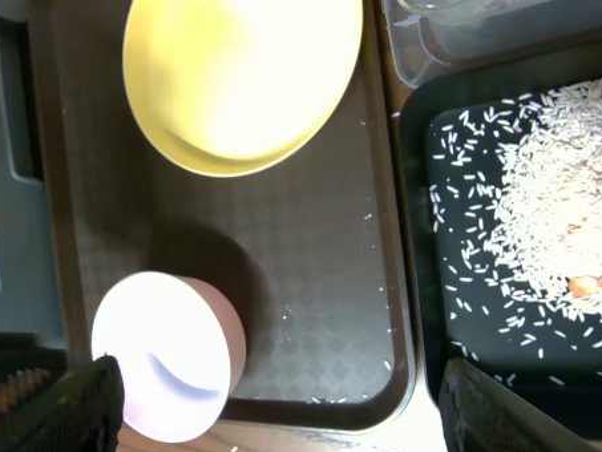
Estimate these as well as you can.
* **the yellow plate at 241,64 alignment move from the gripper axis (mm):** left by 27, up by 56
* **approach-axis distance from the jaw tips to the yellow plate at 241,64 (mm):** 258
